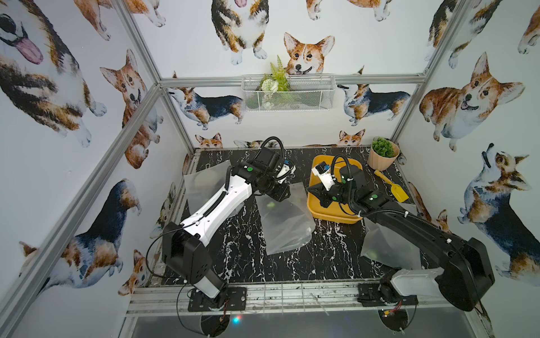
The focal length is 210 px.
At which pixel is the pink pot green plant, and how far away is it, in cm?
(383, 153), 105.7 cm
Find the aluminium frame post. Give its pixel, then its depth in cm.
(156, 93), 92.0 cm
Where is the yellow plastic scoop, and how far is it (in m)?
(397, 191), 1.023 m
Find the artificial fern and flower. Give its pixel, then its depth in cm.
(276, 81), 83.4 cm
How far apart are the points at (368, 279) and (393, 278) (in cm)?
18.3
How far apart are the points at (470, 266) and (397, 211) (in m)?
0.161
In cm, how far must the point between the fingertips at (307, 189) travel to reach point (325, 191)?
10.6
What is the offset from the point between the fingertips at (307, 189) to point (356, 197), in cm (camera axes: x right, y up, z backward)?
12.1, -0.4, 18.3
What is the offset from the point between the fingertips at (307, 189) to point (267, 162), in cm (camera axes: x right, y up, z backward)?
-14.1, 9.8, 17.4
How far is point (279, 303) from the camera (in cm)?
74.7
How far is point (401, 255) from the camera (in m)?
0.807
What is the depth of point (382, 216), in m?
0.554
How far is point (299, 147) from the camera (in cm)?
126.5
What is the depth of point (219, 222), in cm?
49.0
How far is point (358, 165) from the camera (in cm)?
107.0
